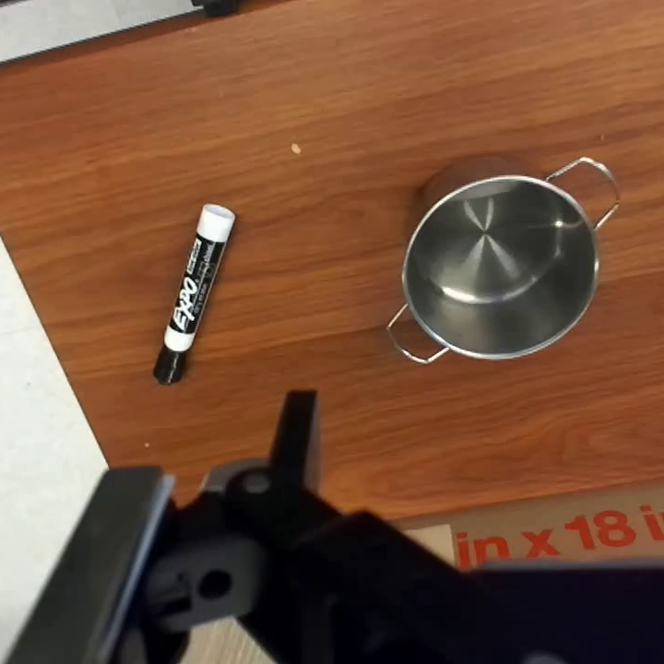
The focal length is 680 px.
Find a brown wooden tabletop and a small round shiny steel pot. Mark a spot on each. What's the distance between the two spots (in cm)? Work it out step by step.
Brown wooden tabletop: pixel (314, 303), depth ≈ 41.4 cm
Small round shiny steel pot: pixel (508, 278), depth ≈ 38.7 cm
Offset across the image ≈ 11.5 cm
Depth offset = 41.4 − 38.7 = 2.7 cm
Total distance = √(offset across the image² + depth offset²) = √(11.5² + 2.7²) = 11.8 cm
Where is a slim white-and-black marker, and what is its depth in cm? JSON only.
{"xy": [195, 293], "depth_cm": 39.5}
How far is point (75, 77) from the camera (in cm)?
36.5
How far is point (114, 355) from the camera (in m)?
0.436
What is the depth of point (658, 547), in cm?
41.8
